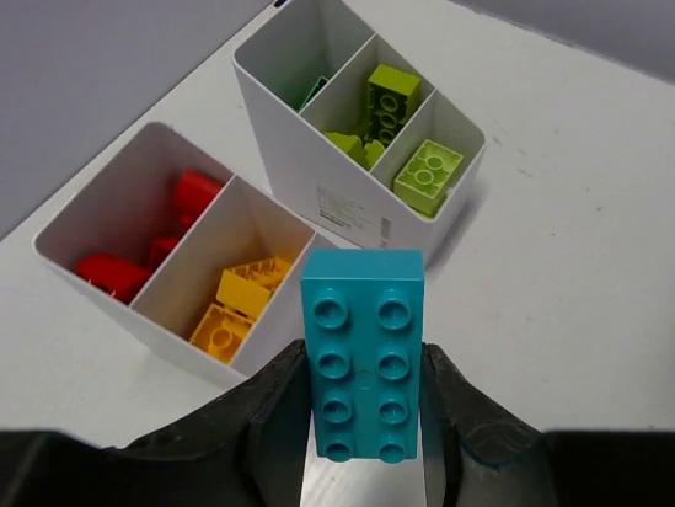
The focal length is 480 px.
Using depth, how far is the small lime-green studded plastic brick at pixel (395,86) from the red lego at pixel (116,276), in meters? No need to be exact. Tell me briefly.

They're about 0.21 m apart.

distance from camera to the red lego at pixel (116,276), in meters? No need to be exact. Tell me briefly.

Maybe 0.24 m.

